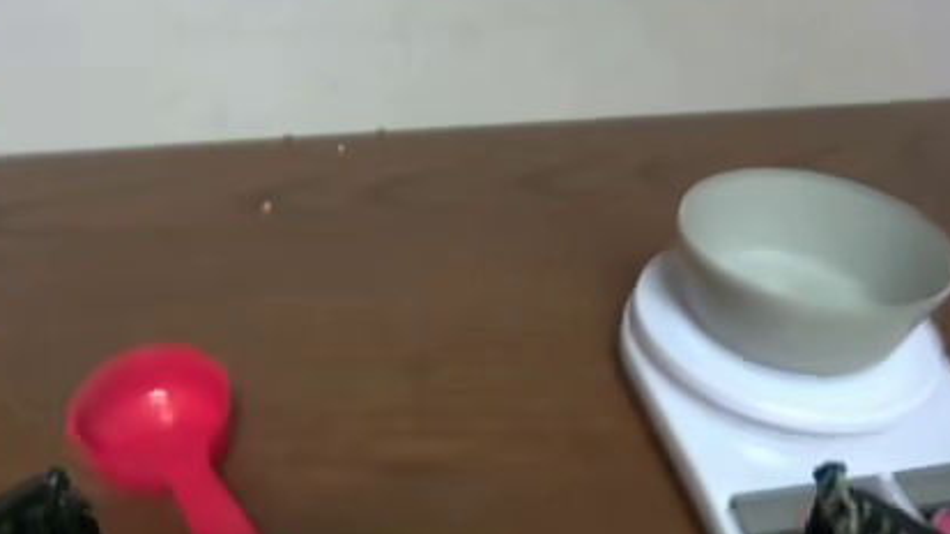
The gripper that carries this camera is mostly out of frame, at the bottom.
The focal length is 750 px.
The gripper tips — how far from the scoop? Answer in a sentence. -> The gap from the gripper tips to the scoop is around 11.0 in.
